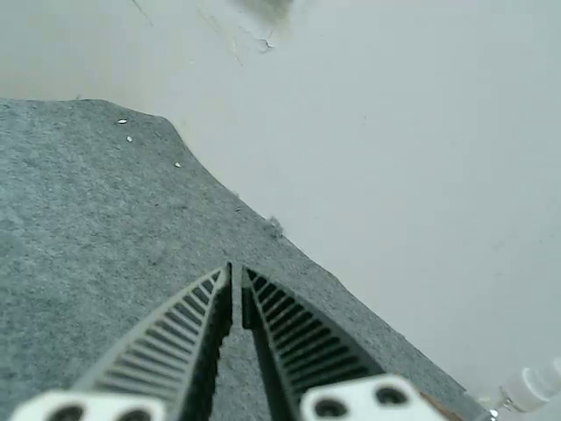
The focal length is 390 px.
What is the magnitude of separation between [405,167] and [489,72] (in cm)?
14.0

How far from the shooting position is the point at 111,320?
0.252m

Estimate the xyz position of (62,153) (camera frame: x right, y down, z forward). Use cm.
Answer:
(-19.3, -5.4, 35.7)

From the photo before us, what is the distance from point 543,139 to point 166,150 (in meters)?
0.425

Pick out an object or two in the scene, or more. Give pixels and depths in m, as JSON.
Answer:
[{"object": "grey carpet", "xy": [79, 201], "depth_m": 0.320}]

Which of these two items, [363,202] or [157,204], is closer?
[157,204]

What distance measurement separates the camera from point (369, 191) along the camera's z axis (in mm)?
530

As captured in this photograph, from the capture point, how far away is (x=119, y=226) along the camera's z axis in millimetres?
320

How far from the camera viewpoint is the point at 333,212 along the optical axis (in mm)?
562

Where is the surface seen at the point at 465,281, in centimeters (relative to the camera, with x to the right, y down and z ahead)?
(23.8, 8.7, 50.6)

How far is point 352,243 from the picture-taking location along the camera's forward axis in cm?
55.7

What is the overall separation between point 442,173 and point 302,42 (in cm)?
25.6

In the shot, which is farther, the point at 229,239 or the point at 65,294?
the point at 229,239

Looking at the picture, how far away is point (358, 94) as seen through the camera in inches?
20.60

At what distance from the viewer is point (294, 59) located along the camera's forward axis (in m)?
0.553

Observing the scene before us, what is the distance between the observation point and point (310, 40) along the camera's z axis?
0.540m

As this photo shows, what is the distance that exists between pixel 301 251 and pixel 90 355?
1.259 ft
